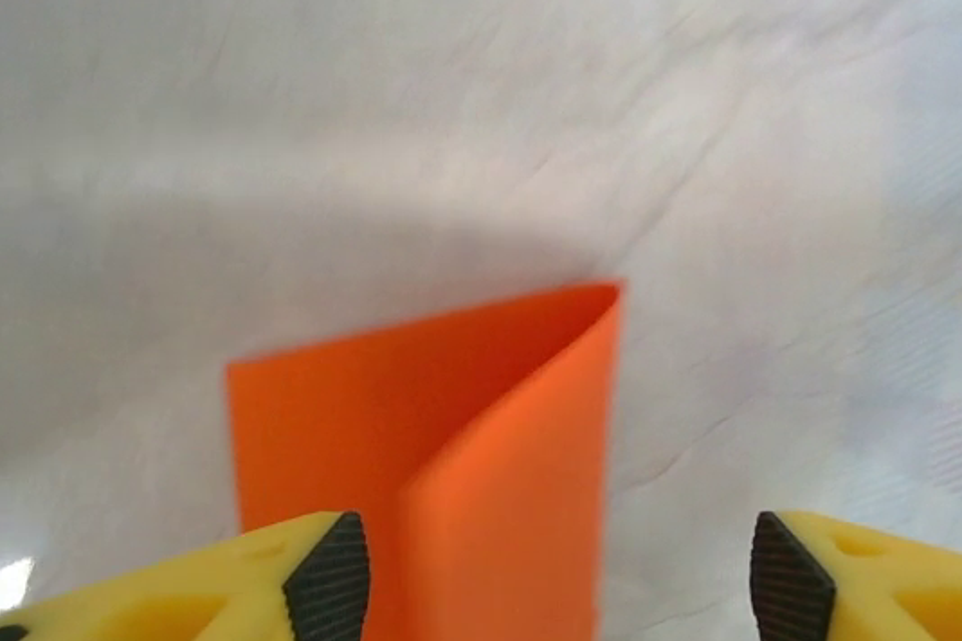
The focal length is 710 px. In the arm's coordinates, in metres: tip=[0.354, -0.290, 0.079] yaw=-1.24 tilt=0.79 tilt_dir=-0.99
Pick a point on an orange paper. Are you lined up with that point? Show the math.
Orange paper: pixel (456, 425)
Going straight down, the gripper lands at: (335, 407)
Offset right in the picture ≈ 0.028 m
Offset up in the picture ≈ -0.014 m
Picture right, in the arm's axes = (cos(yaw), sin(yaw)) = (cos(-1.24), sin(-1.24)) = (0.325, -0.946)
Picture up, in the arm's axes = (-sin(yaw), cos(yaw)) = (0.946, 0.325)
Move = offset right × picture right + offset up × picture up = 0.028 × (0.325, -0.946) + (-0.014) × (0.946, 0.325) = (-0.004, -0.031) m
Goal = tip + move = (0.354, -0.290) + (-0.004, -0.031) = (0.350, -0.321) m
Length of the move = √((-0.004)² + (-0.031)²) = 0.031 m
Lined up (within 0.02 m)? 0.031 ≥ 0.02, so no
